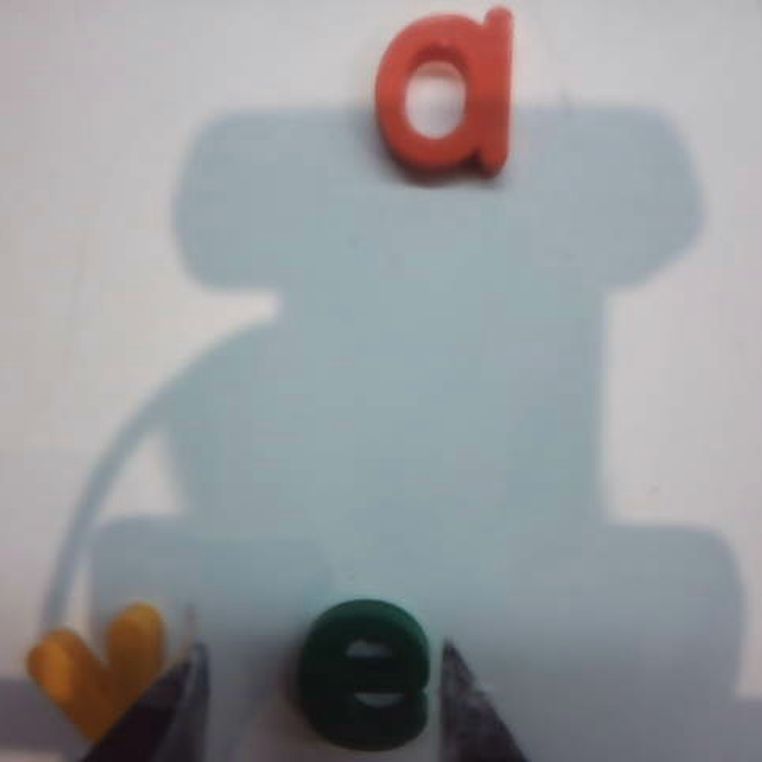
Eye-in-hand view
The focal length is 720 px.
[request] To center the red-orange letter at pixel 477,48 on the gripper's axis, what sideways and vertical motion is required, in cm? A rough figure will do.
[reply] The gripper should go 2 cm right and 7 cm up.
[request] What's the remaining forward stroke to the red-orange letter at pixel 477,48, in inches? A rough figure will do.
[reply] 2 in in the pointing direction.
